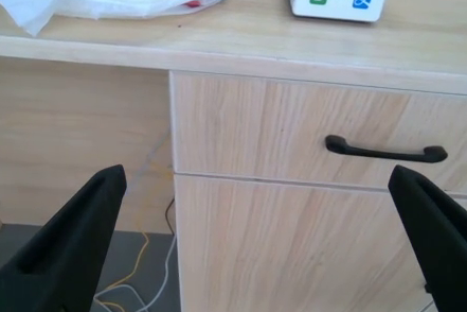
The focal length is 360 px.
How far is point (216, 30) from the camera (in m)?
0.351
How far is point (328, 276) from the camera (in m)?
0.563
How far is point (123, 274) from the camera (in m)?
1.229
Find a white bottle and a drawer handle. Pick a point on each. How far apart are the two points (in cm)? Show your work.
White bottle: pixel (342, 9), depth ≈ 36.7 cm
Drawer handle: pixel (433, 155), depth ≈ 35.5 cm
Gap across the image ≈ 17.5 cm
Depth gap = 36.7 - 35.5 = 1.2 cm
Straight-line distance = √(gap across the image² + depth gap²) = √(17.5² + 1.2²) = 17.5 cm
